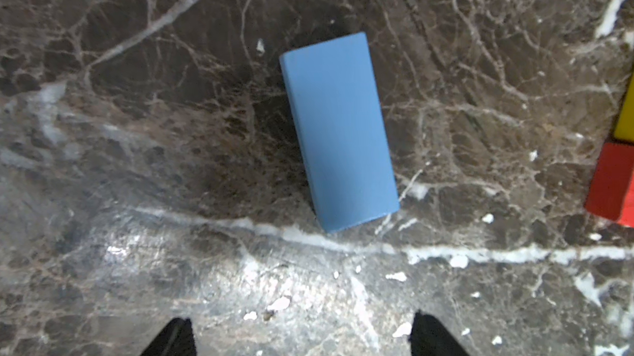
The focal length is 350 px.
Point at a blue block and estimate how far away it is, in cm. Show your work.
Location: (328, 71)
Edge pixels: (321, 42), (361, 223)
Apparent size = sqrt((361 - 321)^2 + (223 - 42)^2) = 185 px
Actual size ≈ 6.0 cm
Distance = focal length * actual size / apparent size = 350 * 6.0 / 185 = 11.4 cm
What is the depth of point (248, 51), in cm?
12.5
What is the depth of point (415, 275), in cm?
14.5
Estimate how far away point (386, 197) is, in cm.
12.3
